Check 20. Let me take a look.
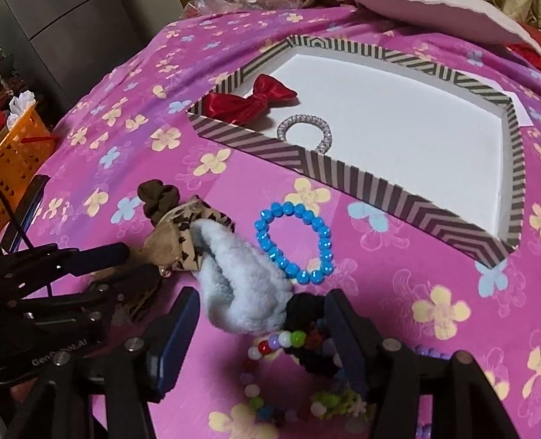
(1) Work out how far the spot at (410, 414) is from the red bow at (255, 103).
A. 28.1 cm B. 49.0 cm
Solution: A. 28.1 cm
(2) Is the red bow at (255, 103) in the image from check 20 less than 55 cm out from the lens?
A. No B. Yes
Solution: B. Yes
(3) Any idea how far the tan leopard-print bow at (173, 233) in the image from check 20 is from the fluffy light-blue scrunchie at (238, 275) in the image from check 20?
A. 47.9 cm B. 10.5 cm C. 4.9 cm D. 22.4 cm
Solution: C. 4.9 cm
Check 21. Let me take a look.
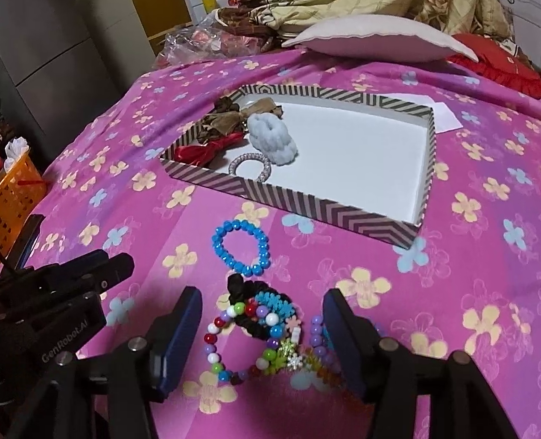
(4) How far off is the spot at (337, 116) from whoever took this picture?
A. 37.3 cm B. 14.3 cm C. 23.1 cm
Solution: A. 37.3 cm
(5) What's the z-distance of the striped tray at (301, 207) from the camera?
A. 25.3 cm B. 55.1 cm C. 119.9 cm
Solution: A. 25.3 cm
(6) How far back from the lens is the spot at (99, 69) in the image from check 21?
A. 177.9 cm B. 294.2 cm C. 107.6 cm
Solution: C. 107.6 cm
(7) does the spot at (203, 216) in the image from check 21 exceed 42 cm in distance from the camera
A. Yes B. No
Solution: B. No
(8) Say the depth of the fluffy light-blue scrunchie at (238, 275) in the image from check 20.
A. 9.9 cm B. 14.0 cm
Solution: B. 14.0 cm
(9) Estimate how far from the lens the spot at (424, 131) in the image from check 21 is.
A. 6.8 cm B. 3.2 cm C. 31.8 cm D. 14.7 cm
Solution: C. 31.8 cm
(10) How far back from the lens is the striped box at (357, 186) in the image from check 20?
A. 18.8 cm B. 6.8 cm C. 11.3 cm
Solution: A. 18.8 cm
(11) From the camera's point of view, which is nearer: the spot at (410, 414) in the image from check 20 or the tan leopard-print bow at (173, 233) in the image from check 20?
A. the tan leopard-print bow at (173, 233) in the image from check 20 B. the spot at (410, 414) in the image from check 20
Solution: B. the spot at (410, 414) in the image from check 20
